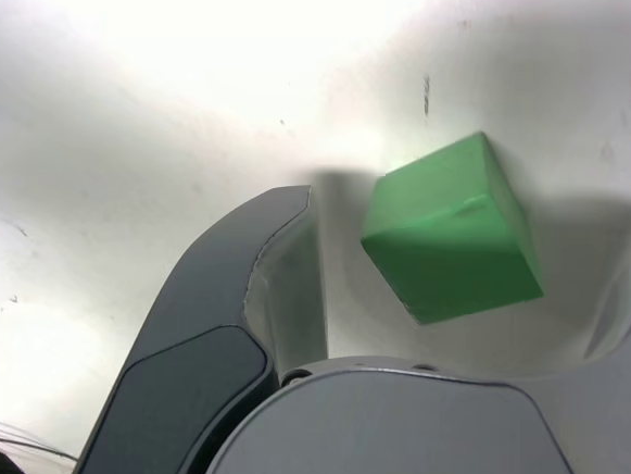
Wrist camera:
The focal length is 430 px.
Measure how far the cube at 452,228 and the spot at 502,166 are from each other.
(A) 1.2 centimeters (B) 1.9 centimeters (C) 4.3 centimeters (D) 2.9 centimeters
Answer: C
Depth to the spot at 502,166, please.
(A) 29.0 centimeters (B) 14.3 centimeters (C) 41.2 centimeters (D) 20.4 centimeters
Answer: B
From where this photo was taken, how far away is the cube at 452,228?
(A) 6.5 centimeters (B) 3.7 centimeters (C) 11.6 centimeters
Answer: C
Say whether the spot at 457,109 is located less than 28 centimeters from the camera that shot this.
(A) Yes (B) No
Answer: A
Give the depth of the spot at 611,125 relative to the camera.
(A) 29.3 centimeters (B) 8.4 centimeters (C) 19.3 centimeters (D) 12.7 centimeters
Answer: D
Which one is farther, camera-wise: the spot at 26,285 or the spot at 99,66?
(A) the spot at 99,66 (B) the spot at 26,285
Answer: B
